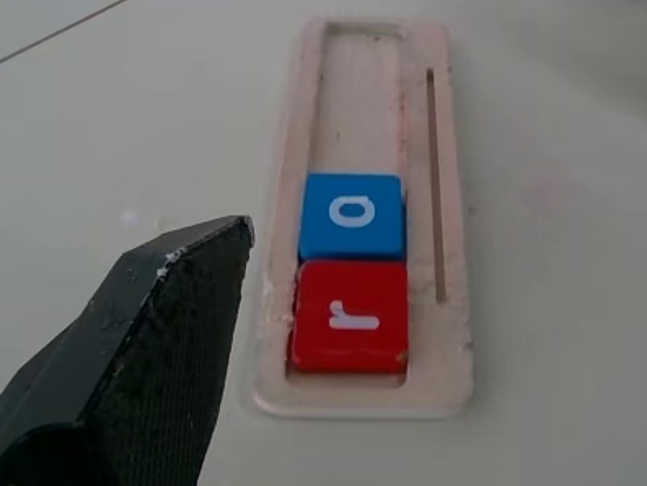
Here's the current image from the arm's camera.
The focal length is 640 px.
[INFO] the wooden tray @ (372,92) breadth (inches): 2
